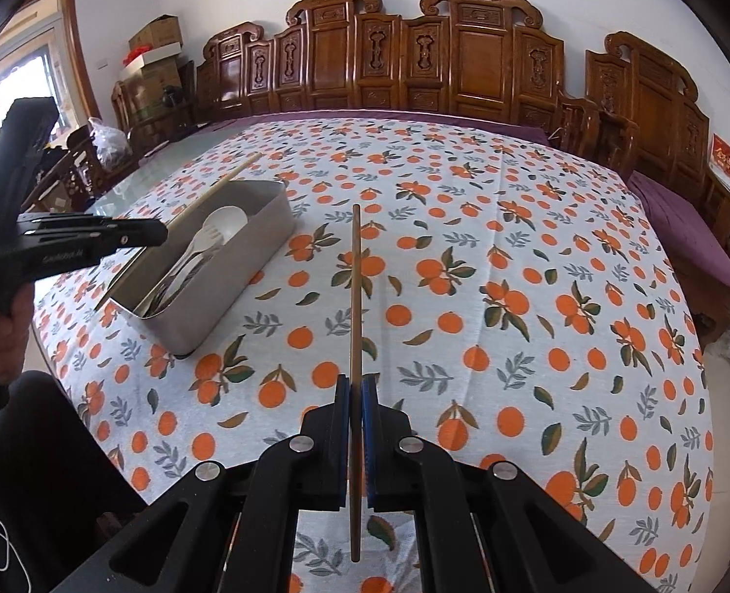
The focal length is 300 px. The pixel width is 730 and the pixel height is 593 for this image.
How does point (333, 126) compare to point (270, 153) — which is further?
point (333, 126)

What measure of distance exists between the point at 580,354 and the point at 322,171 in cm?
42.2

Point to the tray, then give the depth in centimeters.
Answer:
(240, 280), 26.7 centimeters

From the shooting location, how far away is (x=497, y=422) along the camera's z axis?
6.83 inches

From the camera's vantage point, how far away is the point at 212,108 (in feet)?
4.999

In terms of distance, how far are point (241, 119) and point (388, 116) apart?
0.931 metres

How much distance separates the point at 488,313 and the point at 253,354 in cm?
19.4

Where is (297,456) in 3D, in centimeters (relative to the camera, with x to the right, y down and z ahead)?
(-1.8, 4.2, 7.0)

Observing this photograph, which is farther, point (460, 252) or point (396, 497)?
point (460, 252)

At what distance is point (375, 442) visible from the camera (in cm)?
8.0

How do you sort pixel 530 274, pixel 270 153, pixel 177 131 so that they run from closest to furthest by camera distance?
1. pixel 530 274
2. pixel 270 153
3. pixel 177 131

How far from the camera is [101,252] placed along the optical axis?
13.0 centimetres

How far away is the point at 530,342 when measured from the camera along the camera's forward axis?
0.697ft

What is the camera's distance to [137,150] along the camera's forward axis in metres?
1.293

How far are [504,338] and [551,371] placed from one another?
4.8 centimetres

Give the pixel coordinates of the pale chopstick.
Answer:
(239, 168)

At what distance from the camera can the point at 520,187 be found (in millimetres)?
384

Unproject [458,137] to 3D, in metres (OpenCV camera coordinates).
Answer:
(0.196, -0.333, 0.543)

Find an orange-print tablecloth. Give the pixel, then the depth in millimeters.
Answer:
[504,285], 255 millimeters

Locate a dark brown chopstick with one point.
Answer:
[356,285]

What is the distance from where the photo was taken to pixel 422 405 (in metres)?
0.188
